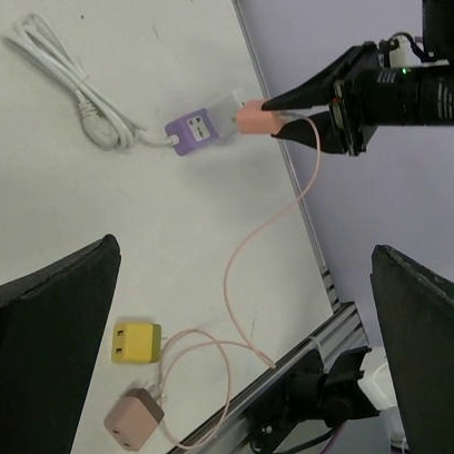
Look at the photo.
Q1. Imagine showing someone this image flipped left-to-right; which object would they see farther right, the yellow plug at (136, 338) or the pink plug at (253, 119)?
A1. the yellow plug

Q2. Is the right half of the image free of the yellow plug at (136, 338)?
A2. yes

